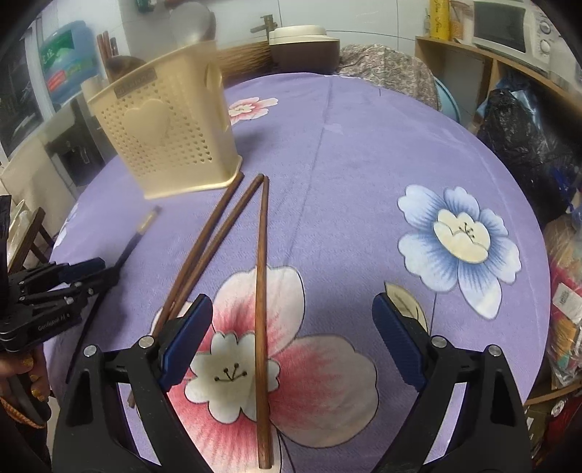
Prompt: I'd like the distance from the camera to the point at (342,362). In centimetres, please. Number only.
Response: 11.7

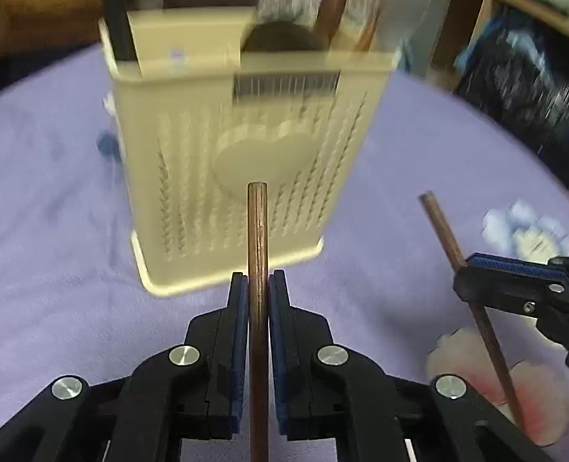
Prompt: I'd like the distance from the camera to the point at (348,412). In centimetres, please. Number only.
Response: 6.8

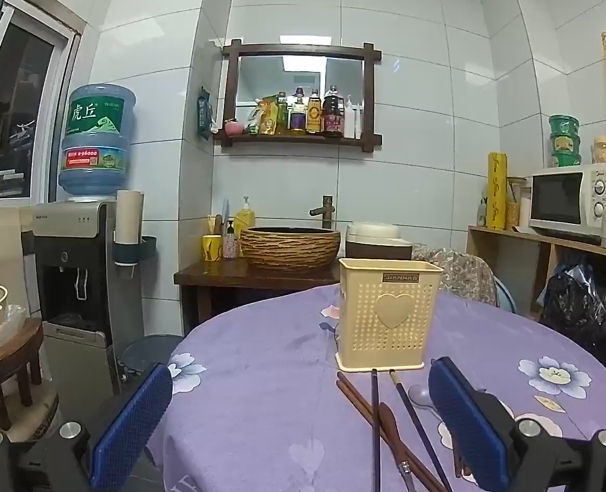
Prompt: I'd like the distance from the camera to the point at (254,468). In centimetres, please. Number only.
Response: 23.7

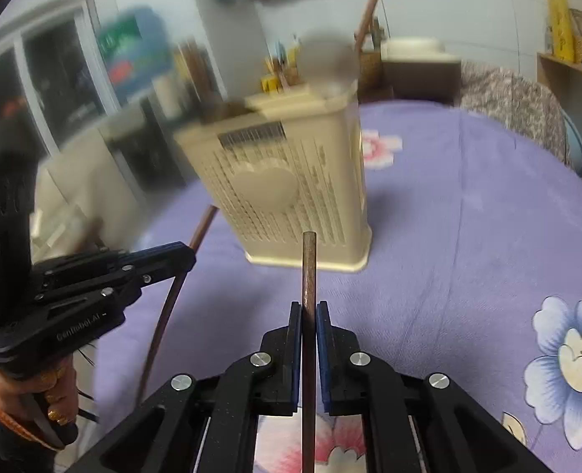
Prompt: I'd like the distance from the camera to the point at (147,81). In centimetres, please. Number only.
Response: 75.3

